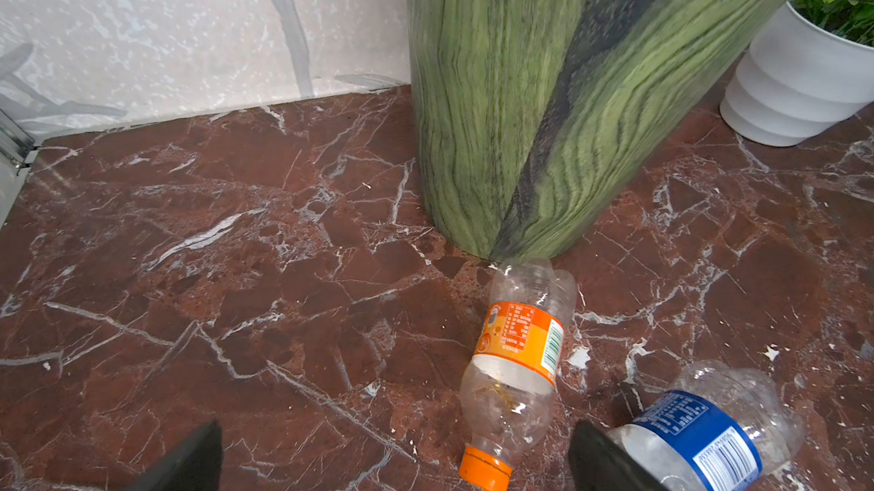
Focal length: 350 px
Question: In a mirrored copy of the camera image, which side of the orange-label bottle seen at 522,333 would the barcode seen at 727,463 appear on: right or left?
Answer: left

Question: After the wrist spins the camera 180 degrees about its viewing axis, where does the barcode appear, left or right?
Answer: left

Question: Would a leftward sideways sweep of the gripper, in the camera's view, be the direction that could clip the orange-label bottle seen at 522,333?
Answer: no

